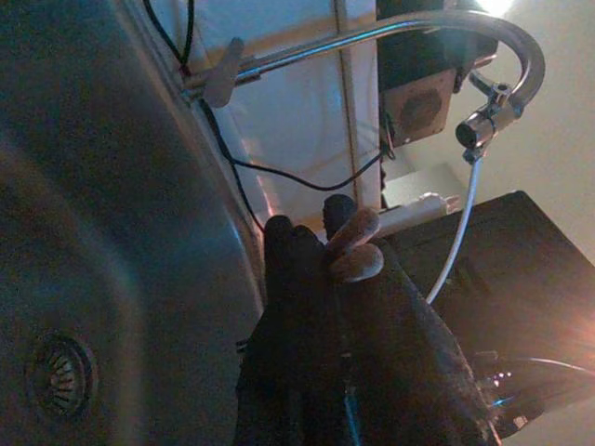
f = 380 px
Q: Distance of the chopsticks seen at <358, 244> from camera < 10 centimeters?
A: Yes.
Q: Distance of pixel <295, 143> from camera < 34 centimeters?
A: No.
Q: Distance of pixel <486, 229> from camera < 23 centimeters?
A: No.
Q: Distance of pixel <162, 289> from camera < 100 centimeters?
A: Yes.
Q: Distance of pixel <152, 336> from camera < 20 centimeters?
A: No.
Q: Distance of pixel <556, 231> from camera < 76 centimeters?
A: Yes.
